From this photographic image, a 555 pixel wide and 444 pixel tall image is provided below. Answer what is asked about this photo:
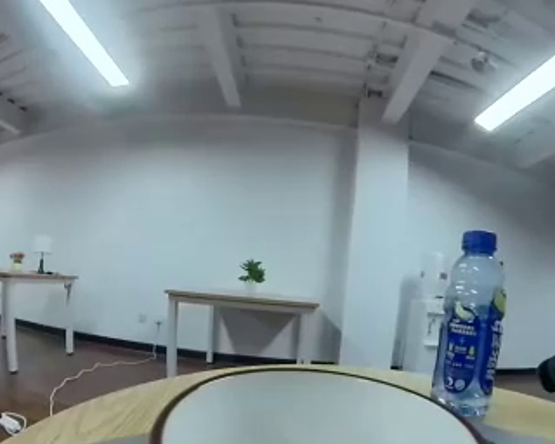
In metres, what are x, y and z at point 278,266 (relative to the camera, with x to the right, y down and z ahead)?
(0.003, 0.417, 2.506)

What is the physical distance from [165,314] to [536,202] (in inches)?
179.36

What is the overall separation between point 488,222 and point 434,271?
1132 mm

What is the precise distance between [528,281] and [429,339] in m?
1.747

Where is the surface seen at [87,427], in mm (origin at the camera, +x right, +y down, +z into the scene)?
(-155, 143, 143)

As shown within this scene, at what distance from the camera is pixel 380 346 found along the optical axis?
2.121m

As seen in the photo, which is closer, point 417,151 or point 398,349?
point 398,349

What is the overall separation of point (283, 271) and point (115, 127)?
2550 mm

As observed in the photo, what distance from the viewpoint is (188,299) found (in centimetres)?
152.4

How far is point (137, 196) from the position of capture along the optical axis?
8.962 feet

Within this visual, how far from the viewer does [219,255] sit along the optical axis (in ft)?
8.379

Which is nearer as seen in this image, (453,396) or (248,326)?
(453,396)

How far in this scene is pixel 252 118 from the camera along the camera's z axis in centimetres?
279.5

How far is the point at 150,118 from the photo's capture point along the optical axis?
2873 mm

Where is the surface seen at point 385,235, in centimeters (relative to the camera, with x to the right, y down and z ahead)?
(100.3, 9.2, 234.3)

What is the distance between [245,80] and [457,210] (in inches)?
102.90

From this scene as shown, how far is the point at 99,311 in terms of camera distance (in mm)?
2495

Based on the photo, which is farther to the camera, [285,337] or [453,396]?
[285,337]

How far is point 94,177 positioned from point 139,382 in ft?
7.507

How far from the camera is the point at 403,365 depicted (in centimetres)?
215.5

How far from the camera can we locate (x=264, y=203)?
264.1cm
